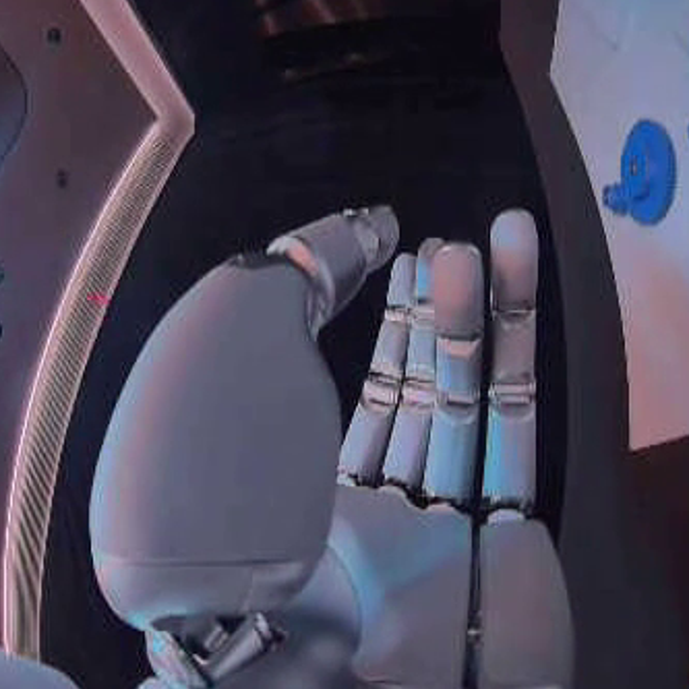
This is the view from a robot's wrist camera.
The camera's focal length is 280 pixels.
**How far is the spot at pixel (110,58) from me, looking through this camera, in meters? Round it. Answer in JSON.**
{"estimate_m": 0.69}

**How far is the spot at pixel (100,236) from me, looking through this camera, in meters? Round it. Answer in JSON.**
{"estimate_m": 0.92}

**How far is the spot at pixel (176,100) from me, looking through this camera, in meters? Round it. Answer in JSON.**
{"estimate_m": 1.02}

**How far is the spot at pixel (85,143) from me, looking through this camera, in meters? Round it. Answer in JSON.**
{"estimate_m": 0.75}

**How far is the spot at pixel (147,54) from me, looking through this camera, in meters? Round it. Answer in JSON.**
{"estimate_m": 0.80}

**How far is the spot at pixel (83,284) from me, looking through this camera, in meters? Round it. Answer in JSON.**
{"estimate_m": 0.89}

